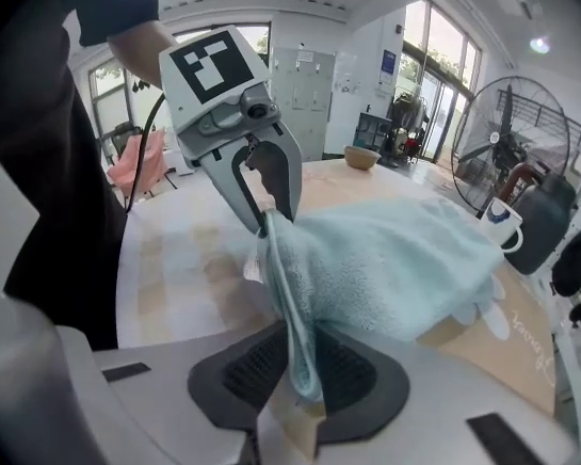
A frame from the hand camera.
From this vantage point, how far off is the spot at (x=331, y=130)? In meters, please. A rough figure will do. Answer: About 2.39m
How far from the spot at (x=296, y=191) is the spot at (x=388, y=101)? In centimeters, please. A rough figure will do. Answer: About 399cm
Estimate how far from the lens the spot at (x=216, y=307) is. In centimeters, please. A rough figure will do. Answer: About 12cm
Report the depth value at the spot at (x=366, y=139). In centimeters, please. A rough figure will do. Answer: About 282cm
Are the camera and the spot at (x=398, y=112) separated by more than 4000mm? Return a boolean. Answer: False
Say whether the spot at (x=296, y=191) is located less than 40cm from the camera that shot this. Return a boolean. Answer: True
